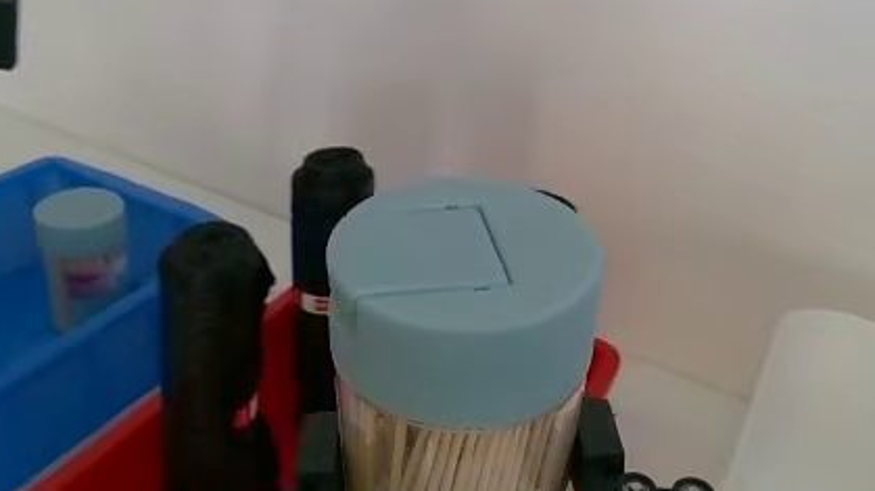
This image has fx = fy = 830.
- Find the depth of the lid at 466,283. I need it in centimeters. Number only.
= 13.3
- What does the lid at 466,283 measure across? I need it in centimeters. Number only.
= 4.4
